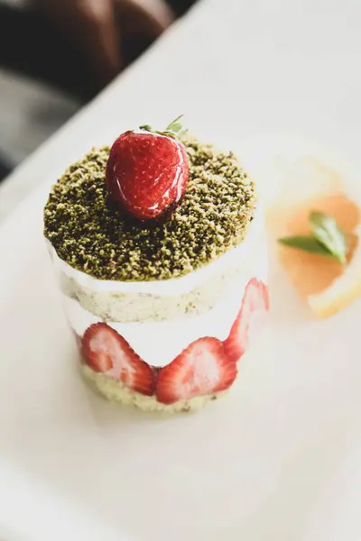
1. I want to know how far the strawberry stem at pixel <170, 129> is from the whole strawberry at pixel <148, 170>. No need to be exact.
approx. 2 centimetres
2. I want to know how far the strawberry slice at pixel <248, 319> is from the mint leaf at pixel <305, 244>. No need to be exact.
approx. 5 centimetres
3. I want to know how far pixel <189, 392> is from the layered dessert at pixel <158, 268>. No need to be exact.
approx. 5 centimetres
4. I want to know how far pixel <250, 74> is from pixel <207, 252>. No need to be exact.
approx. 19 centimetres
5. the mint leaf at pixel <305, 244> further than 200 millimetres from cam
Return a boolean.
true
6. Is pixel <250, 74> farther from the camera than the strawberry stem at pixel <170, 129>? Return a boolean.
true
